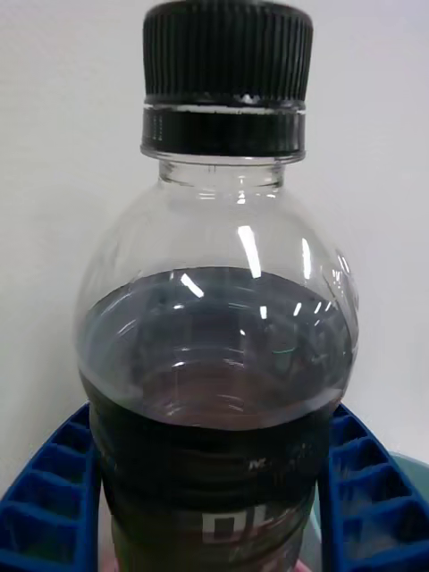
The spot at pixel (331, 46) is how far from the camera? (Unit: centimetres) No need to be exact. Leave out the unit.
27
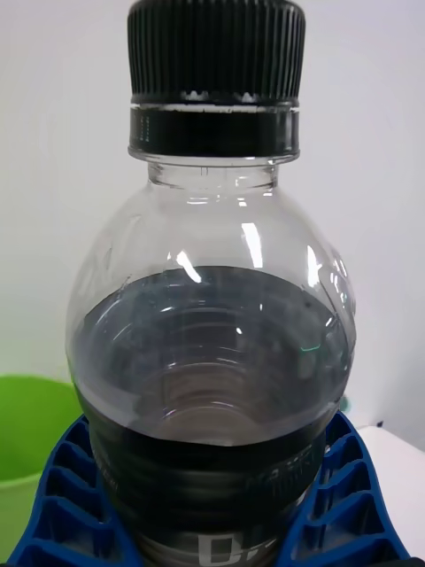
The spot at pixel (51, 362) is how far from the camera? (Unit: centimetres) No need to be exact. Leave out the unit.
40
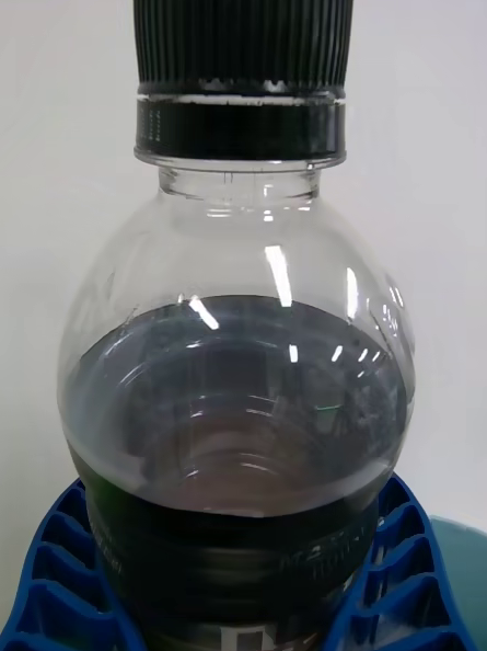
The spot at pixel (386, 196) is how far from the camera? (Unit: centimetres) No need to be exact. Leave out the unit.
33
